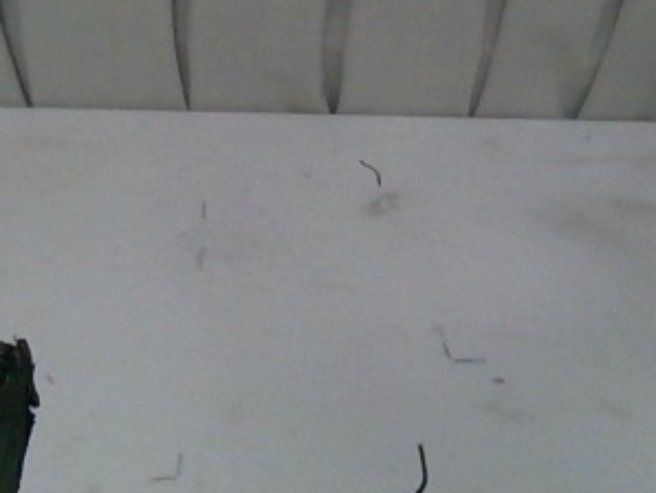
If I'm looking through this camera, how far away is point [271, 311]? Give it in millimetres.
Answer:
Looks like 504 millimetres.
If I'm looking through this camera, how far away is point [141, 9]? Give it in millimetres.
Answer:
Looks like 614 millimetres.
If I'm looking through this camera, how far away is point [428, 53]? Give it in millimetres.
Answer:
Looks like 654 millimetres.
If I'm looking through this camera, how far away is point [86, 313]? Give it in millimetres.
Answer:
Looks like 493 millimetres.
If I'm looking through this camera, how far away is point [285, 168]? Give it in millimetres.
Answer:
Looks like 627 millimetres.
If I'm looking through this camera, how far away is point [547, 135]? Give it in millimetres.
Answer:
Looks like 688 millimetres.
